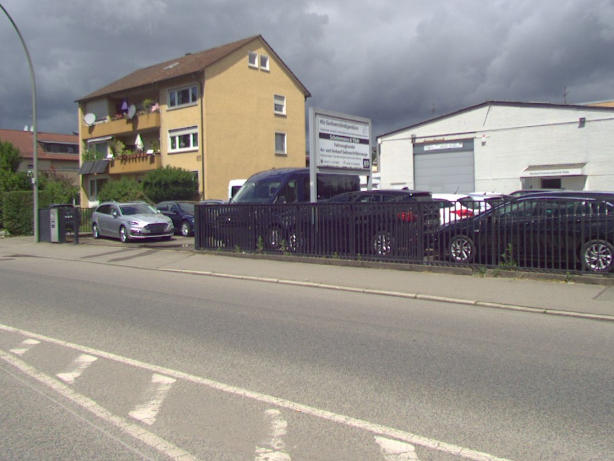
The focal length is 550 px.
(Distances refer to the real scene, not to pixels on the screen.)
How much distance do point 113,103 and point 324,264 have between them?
3282 centimetres

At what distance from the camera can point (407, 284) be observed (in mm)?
9884

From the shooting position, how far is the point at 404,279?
10.3 metres

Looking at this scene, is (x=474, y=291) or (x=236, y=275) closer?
(x=474, y=291)

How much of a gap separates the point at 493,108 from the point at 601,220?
23.4 metres

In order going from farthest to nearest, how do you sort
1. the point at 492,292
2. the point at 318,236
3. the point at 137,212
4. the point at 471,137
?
the point at 471,137 → the point at 137,212 → the point at 318,236 → the point at 492,292

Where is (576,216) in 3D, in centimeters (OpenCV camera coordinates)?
(462, -23, 938)

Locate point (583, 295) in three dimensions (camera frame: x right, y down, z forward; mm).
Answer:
(4252, 969, 8481)

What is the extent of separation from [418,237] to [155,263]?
7162 millimetres

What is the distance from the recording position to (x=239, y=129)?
35.5m

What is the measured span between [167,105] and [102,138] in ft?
24.9

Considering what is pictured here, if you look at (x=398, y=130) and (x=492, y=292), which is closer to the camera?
(x=492, y=292)

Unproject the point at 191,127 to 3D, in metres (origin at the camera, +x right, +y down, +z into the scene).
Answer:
(-7.24, -6.28, 34.13)

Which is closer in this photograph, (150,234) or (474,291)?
(474,291)

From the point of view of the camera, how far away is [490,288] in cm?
920

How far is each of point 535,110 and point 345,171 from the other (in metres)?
19.2

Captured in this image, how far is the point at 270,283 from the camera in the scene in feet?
35.4

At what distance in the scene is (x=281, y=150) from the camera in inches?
1533

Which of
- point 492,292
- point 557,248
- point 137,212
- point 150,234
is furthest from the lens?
point 137,212

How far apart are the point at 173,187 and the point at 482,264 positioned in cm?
2394

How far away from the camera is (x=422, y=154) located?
112 feet

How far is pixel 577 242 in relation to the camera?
9543 mm

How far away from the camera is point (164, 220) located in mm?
20639
